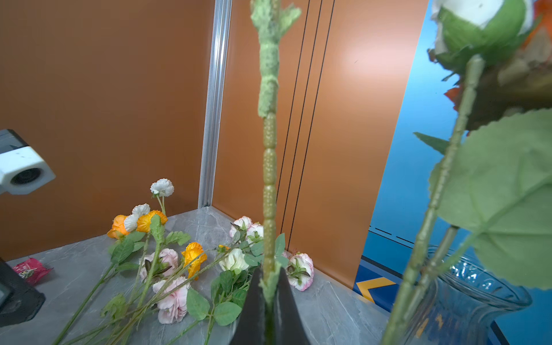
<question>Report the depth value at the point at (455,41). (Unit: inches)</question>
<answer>about 4.6 inches</answer>
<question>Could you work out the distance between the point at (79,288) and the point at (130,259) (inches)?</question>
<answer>about 3.6 inches</answer>
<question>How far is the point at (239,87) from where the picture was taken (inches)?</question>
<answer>about 27.7 inches</answer>
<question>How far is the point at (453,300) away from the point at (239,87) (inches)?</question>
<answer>about 27.9 inches</answer>
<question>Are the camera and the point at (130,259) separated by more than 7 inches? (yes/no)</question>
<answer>yes</answer>
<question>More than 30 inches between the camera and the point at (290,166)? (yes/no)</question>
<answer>no</answer>
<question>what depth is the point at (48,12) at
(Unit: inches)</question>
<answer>about 16.0 inches</answer>
